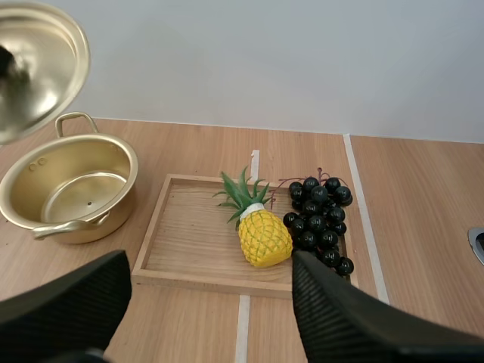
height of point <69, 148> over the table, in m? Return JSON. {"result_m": 0.062}
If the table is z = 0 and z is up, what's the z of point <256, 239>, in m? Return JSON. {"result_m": 0.061}
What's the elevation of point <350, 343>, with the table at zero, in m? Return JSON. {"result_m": 0.278}
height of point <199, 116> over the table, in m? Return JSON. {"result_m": 0.019}
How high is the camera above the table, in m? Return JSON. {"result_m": 0.351}
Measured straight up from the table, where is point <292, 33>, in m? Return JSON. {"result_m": 0.175}
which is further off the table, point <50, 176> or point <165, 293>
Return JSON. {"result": "point <50, 176>"}
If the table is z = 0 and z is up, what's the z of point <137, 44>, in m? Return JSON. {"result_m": 0.147}
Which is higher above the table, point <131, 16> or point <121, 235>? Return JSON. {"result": "point <131, 16>"}
